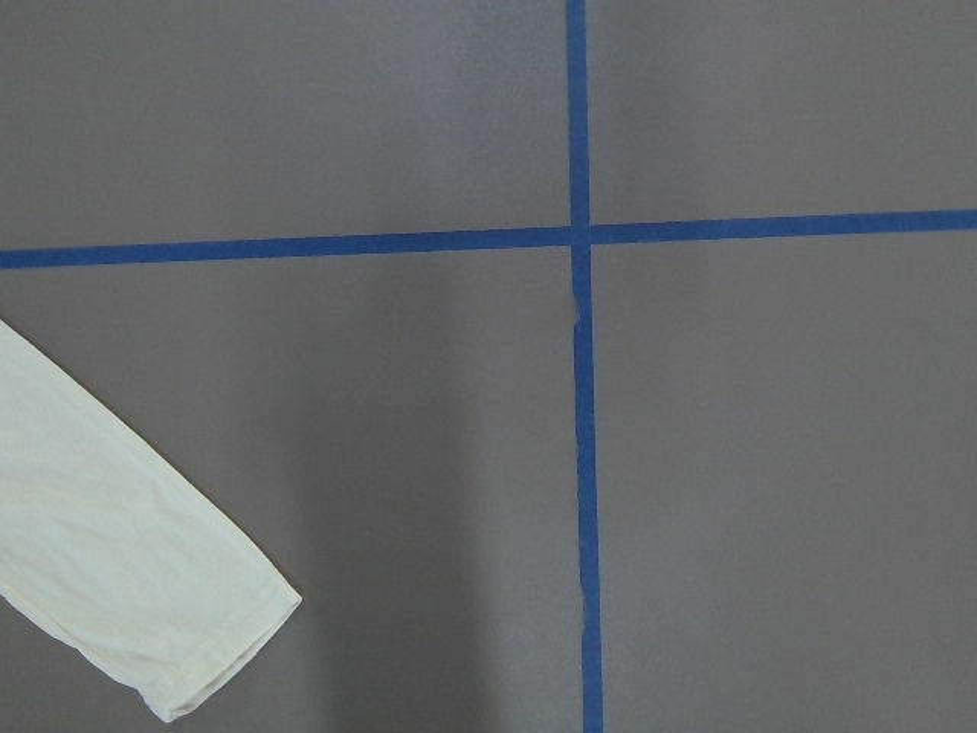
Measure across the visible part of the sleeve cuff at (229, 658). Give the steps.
True span ≈ 2.2 cm
Opposite edges: (213, 637), (239, 671)
Apparent span = √((239 − 213)² + (671 − 637)²) = 43 px
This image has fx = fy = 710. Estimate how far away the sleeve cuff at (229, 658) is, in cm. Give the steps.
Distance = focal length × true span / apparent span = 710 × 2.2 / 43 = 36.3 cm
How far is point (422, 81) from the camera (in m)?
0.369
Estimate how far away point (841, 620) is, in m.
0.352
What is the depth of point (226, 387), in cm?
37.4
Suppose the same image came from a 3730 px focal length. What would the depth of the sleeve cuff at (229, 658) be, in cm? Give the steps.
Distance = focal length × true span / apparent span = 3730 × 2.2 / 43 = 190.8 cm
